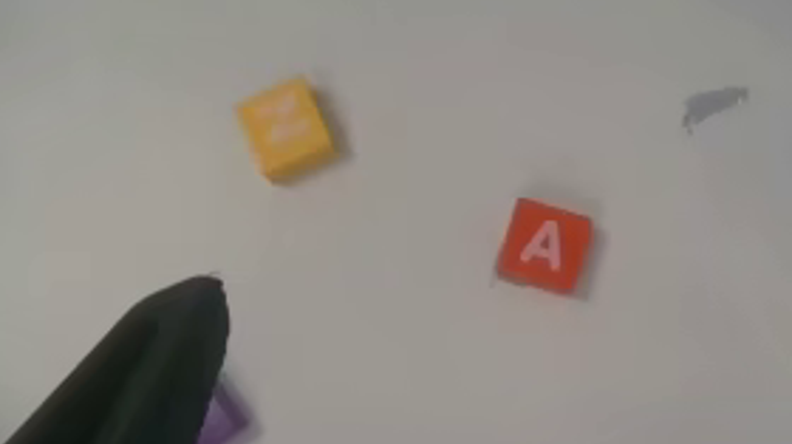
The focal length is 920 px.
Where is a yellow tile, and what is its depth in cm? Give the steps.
Location: (281, 117)
Opposite edges: (269, 92), (303, 170)
Size in the image = √((303 - 269)² + (170 - 92)²) = 85 px
True size ≈ 3.2 cm
Depth = focal length × true size / size in the image = 920 × 3.2 / 85 = 34.6 cm
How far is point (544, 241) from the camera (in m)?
0.344
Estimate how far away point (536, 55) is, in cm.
36.4
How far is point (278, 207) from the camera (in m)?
0.361
